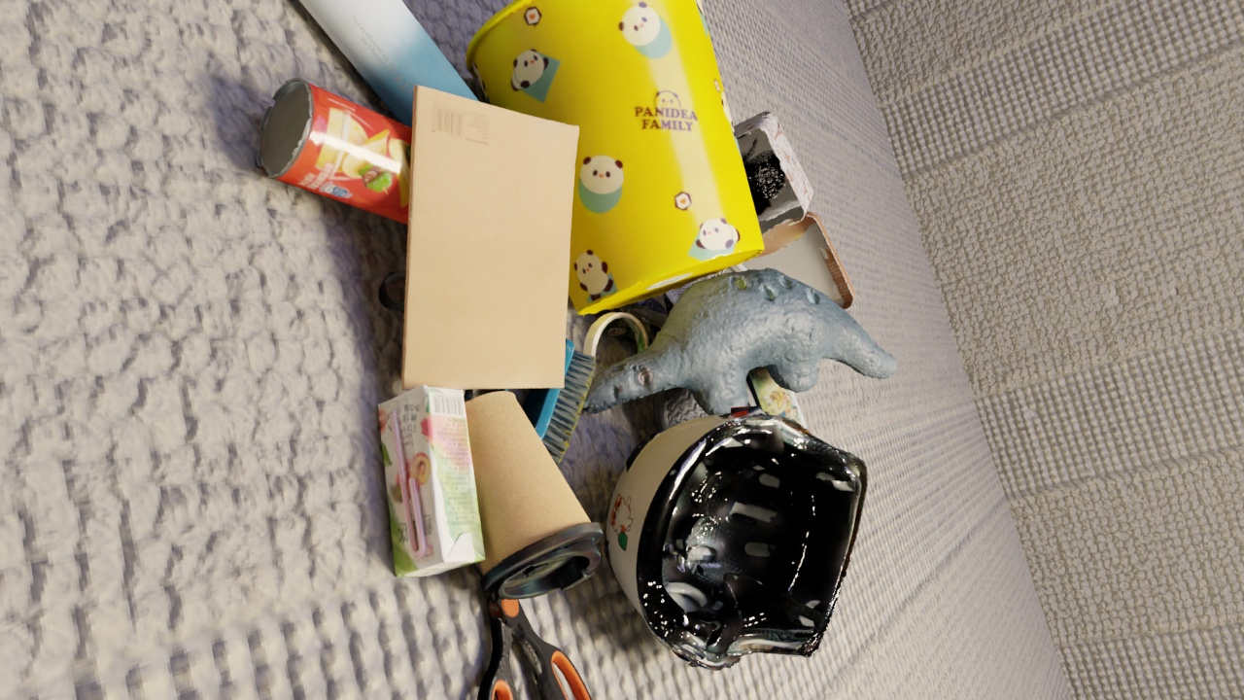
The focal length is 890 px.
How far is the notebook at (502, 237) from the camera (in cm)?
66.5
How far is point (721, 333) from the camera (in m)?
0.838
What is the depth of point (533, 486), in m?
0.599
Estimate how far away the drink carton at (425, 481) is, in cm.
60.9
